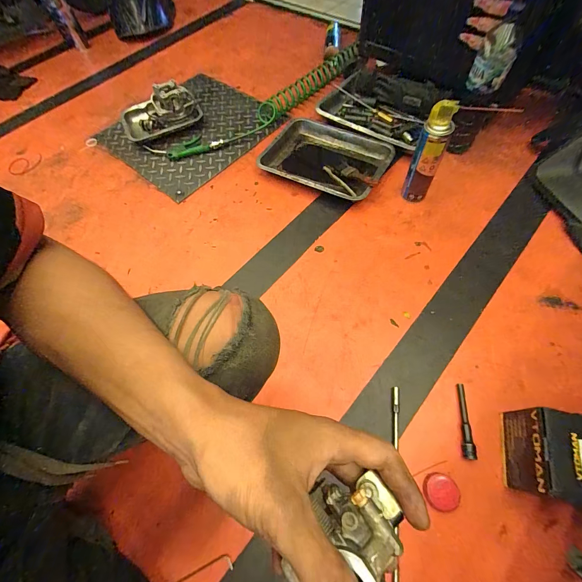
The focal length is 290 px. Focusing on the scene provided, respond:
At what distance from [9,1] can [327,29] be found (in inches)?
77.14

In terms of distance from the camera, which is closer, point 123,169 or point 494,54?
point 494,54

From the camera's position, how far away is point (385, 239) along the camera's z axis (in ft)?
2.488

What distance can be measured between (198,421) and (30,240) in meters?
0.202

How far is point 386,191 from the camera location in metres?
0.834

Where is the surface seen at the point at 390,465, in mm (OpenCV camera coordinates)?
(63, 110, 184)

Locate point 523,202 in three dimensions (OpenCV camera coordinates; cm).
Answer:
(63.9, -24.3, 79.6)

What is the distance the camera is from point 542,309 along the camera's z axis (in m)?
0.649

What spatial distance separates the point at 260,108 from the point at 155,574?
1271 mm

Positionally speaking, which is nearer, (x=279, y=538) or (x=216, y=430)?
(x=279, y=538)

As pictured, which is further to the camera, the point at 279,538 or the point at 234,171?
the point at 234,171

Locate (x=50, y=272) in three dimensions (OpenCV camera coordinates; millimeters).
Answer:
(-192, -15, 232)

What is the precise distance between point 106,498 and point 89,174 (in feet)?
3.219

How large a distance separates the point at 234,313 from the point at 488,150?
3.443 ft

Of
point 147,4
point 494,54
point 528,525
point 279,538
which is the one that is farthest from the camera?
point 147,4

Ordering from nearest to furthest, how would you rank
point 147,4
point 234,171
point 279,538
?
point 279,538 → point 234,171 → point 147,4

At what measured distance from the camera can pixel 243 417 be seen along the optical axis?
0.546 feet

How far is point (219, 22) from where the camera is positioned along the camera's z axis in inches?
54.03

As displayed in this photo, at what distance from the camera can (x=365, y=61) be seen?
3.582 ft

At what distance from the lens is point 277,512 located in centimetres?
13.6

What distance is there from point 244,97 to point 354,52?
0.443 meters

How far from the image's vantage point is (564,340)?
613mm

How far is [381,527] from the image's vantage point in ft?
0.529
